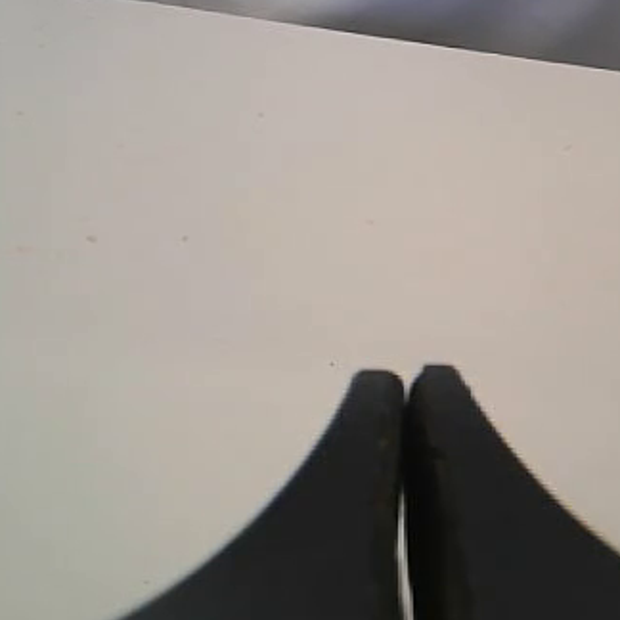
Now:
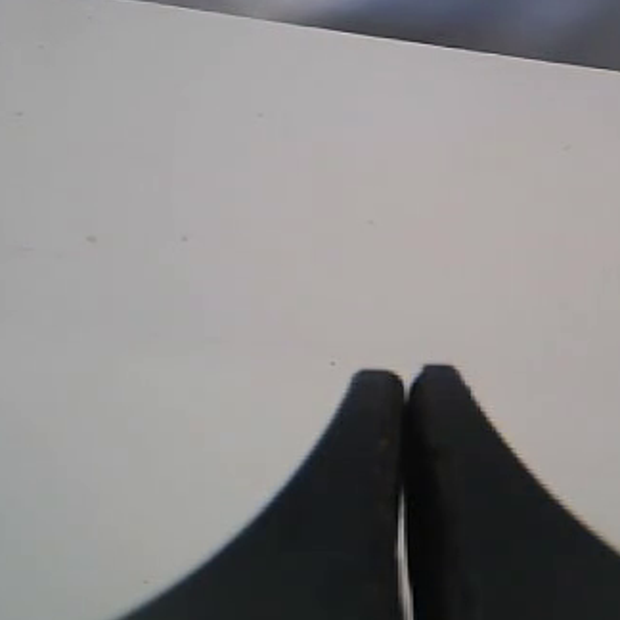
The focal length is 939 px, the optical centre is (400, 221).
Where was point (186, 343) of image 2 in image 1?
[184, 343]
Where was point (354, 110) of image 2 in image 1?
[353, 110]
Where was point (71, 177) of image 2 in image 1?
[70, 177]
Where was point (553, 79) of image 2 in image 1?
[552, 79]
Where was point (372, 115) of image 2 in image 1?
[370, 115]
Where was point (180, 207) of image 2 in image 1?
[179, 207]
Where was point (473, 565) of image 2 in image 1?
on the gripper
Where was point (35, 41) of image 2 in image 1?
[35, 40]
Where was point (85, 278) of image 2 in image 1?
[83, 278]
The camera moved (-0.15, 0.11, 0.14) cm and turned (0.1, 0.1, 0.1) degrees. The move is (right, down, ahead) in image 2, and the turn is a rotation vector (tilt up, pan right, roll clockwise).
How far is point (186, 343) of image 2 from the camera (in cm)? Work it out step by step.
Same point in image 1: (184, 343)
Lens distortion: small
Corrected for the turn = (184, 343) rotated by (-0.1, -0.1, -0.1) degrees = (182, 345)
Disparity in x = 182 - 186 = -4 px, too small to triangulate
Depth: about 39.2 cm
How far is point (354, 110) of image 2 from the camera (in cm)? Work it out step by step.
Same point in image 1: (353, 110)
Lens distortion: small
Corrected for the turn = (353, 110) rotated by (-0.1, -0.1, -0.1) degrees = (351, 112)
Disparity in x = 351 - 354 = -3 px, too small to triangulate
Depth: about 58.2 cm
